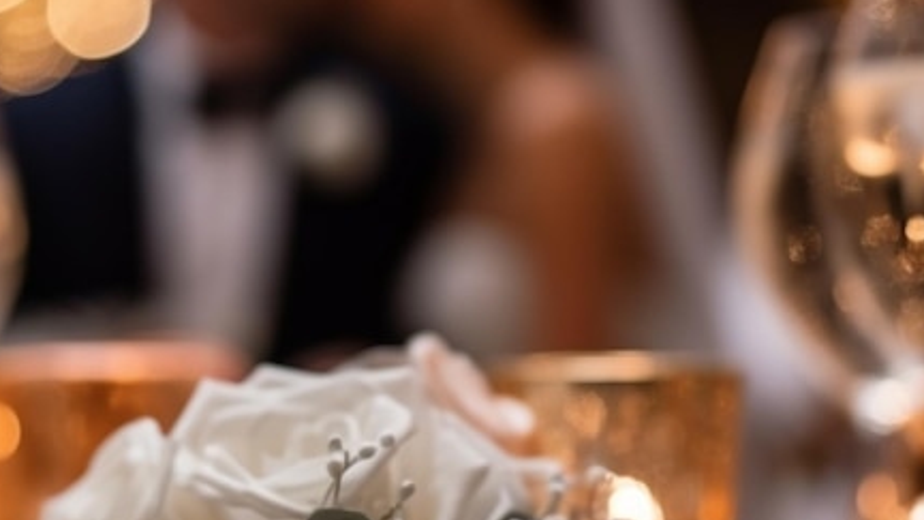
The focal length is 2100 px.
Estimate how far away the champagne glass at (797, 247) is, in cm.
99.9
